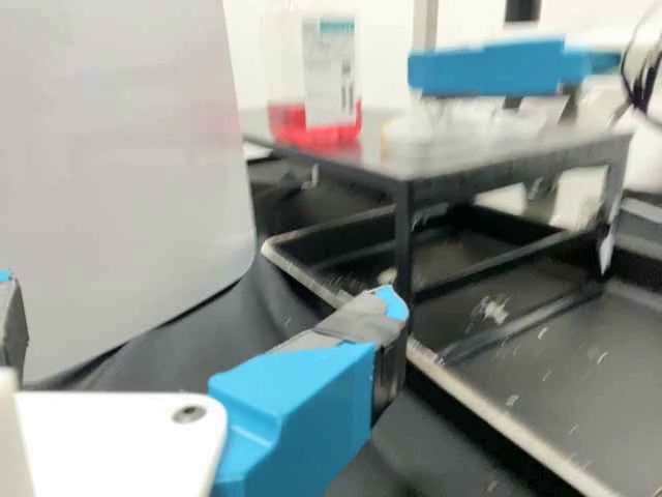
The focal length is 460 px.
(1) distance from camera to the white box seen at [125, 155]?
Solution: About 36.2 cm from the camera.
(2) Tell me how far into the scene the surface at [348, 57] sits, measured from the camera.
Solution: Depth: 40.7 cm.
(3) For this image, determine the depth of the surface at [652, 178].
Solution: About 71.4 cm from the camera.
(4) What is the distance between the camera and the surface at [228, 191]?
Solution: The depth is 44.7 cm.
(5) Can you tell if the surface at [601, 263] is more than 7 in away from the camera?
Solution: Yes.
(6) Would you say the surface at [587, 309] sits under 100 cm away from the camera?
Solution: Yes.
